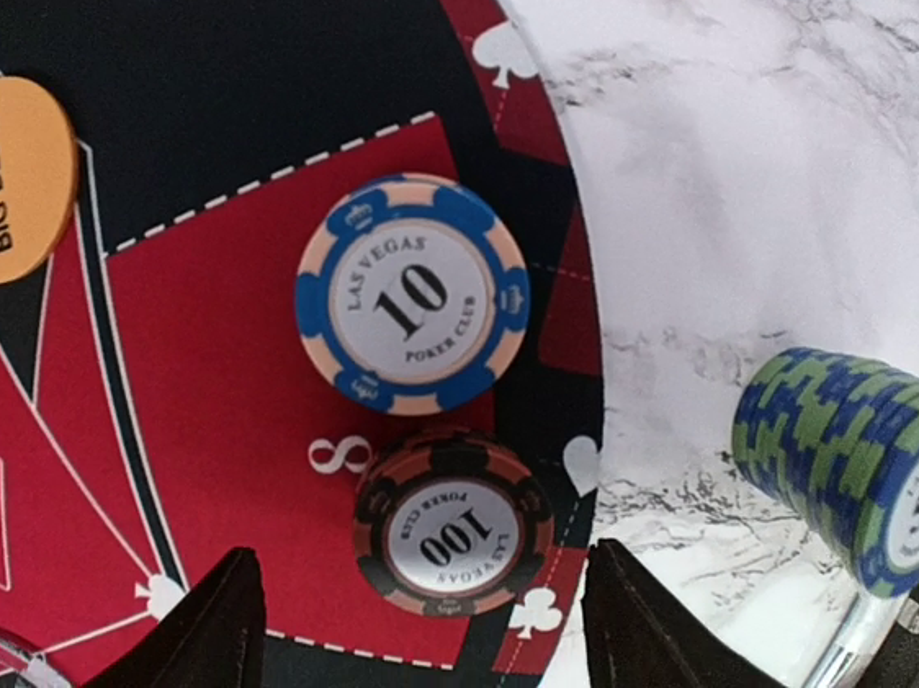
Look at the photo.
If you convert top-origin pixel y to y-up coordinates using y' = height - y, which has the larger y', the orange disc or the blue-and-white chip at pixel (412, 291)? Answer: the orange disc
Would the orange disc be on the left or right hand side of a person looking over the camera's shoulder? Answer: left
